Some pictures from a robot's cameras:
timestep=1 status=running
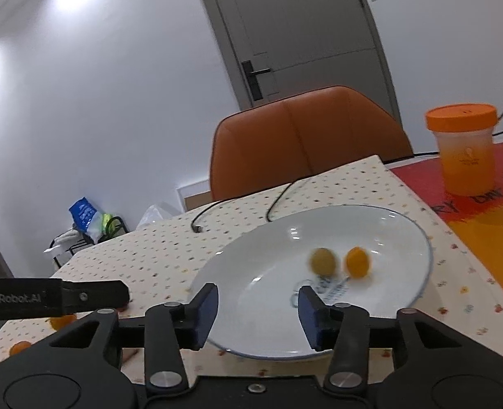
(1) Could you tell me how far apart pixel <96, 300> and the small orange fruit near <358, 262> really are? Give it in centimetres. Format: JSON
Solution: {"estimate_cm": 20.4}
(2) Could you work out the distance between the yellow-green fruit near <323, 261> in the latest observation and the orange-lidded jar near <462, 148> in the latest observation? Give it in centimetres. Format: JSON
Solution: {"estimate_cm": 22.5}
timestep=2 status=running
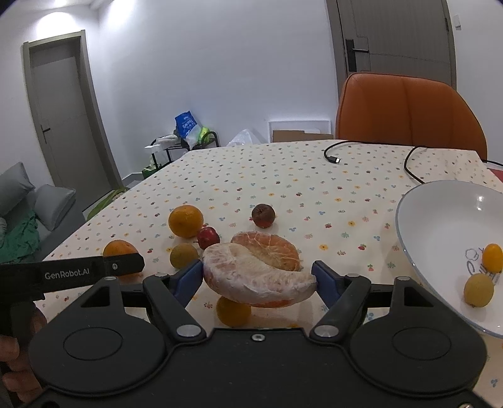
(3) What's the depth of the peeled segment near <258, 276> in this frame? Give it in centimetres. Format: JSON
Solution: {"estimate_cm": 11.5}
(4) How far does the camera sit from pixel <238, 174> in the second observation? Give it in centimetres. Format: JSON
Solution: {"estimate_cm": 39.3}
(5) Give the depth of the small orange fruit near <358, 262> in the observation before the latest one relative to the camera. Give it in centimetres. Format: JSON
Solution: {"estimate_cm": 24.9}
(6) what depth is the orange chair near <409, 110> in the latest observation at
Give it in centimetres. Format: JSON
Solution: {"estimate_cm": 50.2}
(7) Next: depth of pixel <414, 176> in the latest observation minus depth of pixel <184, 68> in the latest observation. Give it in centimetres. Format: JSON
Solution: {"estimate_cm": -136.2}
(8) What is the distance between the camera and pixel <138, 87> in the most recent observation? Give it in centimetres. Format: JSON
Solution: {"estimate_cm": 188.3}
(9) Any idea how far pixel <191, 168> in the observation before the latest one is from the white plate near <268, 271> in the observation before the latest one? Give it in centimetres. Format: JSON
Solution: {"estimate_cm": 159.7}
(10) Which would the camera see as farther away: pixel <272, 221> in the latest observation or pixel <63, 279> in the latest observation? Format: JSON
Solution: {"estimate": "pixel <272, 221> in the latest observation"}
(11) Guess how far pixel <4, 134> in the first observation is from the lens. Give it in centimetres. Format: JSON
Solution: {"estimate_cm": 182.8}
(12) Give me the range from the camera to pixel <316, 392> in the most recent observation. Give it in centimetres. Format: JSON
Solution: {"estimate_cm": 3.5}
